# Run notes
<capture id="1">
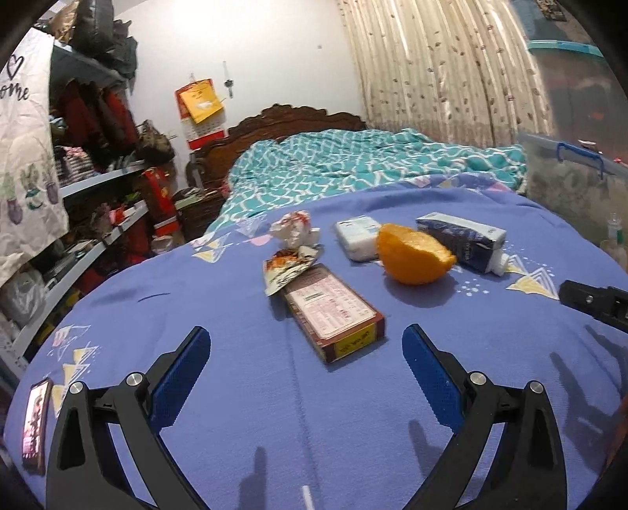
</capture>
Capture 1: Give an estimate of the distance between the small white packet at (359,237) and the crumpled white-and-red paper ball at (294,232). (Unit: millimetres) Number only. 92
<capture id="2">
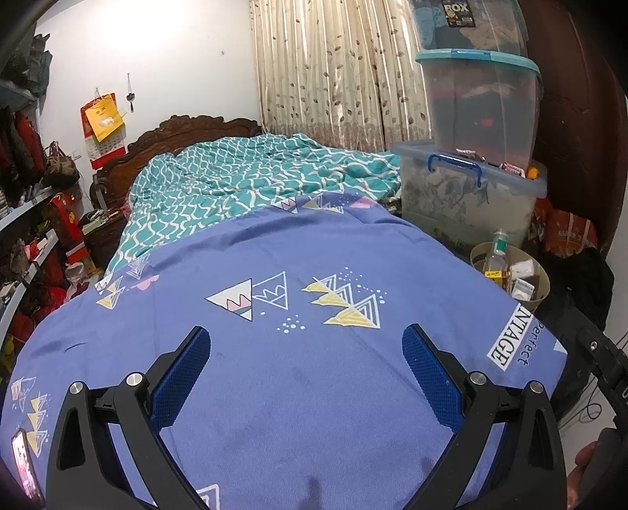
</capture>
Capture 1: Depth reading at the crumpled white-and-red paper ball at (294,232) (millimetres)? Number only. 342
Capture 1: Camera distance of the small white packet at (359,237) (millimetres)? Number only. 311
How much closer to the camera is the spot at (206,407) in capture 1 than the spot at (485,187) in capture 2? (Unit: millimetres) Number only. 278
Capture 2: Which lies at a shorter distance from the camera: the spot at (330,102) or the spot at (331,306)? spot at (331,306)
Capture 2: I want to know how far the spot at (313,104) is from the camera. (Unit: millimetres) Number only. 1551
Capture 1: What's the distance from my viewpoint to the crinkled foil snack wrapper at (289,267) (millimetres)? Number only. 282
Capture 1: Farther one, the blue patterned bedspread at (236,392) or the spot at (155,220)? spot at (155,220)
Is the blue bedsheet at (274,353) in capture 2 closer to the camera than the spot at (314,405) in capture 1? No.
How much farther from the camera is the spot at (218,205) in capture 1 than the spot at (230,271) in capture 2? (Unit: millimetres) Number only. 1260
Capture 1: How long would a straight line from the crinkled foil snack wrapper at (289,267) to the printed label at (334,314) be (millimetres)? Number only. 101
